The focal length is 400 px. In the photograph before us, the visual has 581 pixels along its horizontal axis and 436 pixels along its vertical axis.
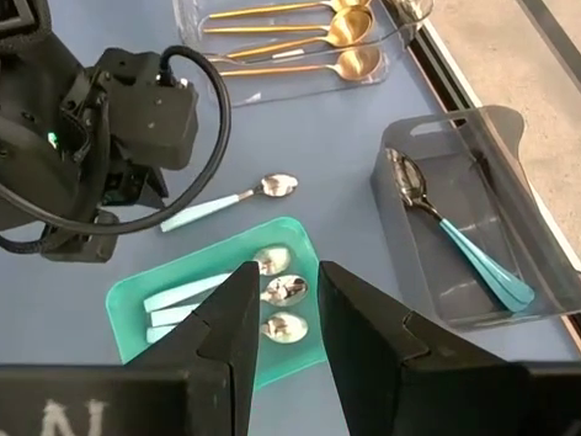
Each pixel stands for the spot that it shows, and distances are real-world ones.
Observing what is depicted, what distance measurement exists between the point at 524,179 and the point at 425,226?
0.334 ft

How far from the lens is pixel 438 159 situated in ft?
1.494

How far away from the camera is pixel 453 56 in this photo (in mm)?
1545

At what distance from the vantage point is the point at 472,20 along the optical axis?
160.3 centimetres

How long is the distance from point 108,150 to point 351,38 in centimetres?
34.3

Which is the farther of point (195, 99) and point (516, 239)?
point (516, 239)

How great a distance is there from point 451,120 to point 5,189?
0.376 meters

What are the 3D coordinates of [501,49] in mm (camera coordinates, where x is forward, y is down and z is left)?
(1565, -636, -795)

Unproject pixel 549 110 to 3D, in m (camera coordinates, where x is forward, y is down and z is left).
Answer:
(1.494, -0.385, -0.922)

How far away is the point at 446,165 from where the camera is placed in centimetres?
45.4

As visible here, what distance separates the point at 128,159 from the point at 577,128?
166.5 cm

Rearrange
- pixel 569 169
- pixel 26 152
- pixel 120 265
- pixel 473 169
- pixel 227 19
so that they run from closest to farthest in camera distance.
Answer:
1. pixel 26 152
2. pixel 120 265
3. pixel 473 169
4. pixel 227 19
5. pixel 569 169

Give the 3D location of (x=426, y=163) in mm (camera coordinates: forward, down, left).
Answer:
(452, -60, -148)

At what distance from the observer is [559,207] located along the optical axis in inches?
54.19

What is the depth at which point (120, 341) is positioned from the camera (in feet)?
1.065

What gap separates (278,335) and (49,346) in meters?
0.228

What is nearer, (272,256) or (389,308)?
(389,308)

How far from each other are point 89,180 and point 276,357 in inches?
9.39

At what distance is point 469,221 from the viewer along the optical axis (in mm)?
436

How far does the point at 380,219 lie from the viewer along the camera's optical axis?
436 millimetres

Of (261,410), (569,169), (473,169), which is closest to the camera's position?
(261,410)

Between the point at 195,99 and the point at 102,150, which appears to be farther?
the point at 195,99

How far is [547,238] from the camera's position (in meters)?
0.407
